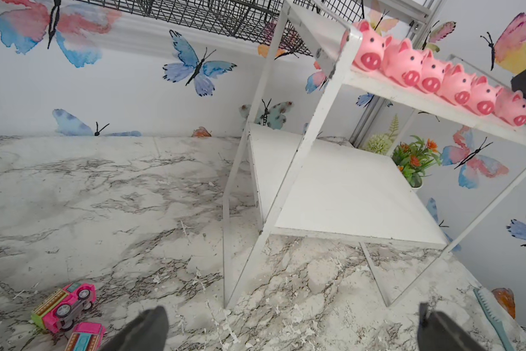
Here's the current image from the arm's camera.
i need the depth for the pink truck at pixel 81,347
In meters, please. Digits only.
0.274
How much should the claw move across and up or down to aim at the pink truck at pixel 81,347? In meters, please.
left: 0.203, down: 0.187
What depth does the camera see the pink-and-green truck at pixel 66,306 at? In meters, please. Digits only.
0.299
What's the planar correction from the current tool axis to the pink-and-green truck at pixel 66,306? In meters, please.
left: 0.237, down: 0.175
